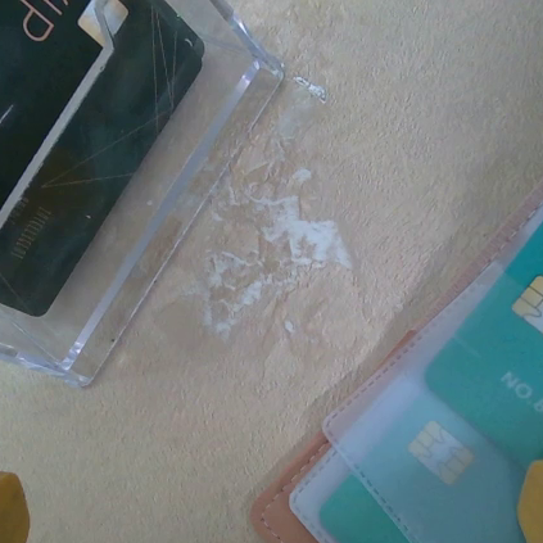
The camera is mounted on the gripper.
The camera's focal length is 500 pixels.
Looking at the image, does the black card at (13, 141) sit to the right of the end effector? True or false?

False.

How do I reposition the tool tip sideways and up or down so it's aimed at the card holder at (289, 520)? Answer in meters. Positive means right and down.

[0.005, 0.024]

How far forward is the card holder at (289, 520), measured from the fingertips along where the gripper points? Answer in meters.

0.013

What's the remaining forward stroke to the black card at (13, 141)? Answer in meters.

0.053

